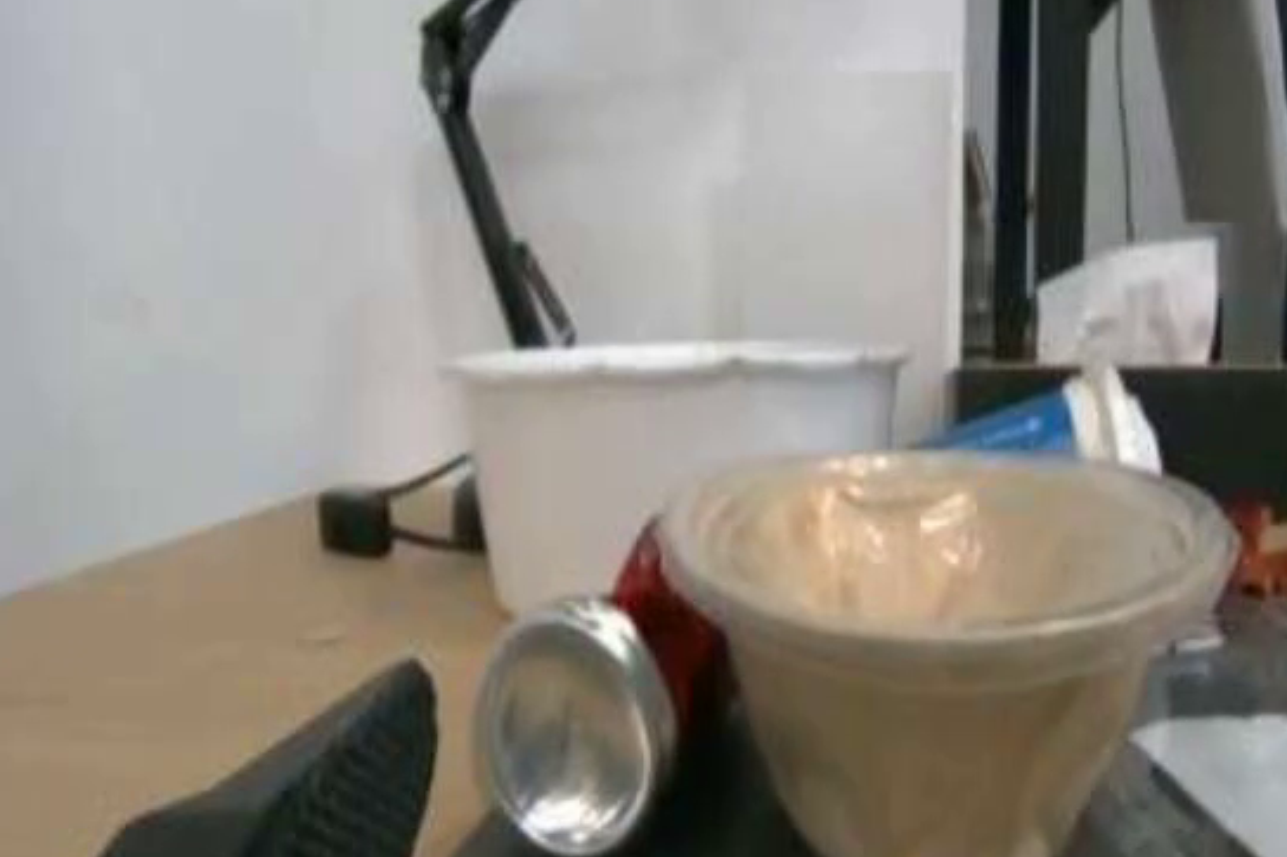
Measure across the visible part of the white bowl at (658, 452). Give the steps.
Real size: about 18.1 cm
Opposite edges: (479, 486), (893, 408)
Size in the image = sqrt((893 - 479)^2 + (486 - 408)^2) = 421 px
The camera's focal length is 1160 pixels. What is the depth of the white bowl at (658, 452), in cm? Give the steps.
Depth = focal length * real size / size in the image = 1160 * 18.1 / 421 = 49.9 cm
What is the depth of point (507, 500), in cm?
49.5
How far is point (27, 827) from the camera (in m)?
0.320
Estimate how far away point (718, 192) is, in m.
0.851
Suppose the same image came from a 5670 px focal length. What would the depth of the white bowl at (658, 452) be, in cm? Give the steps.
Depth = focal length * real size / size in the image = 5670 * 18.1 / 421 = 243.8 cm
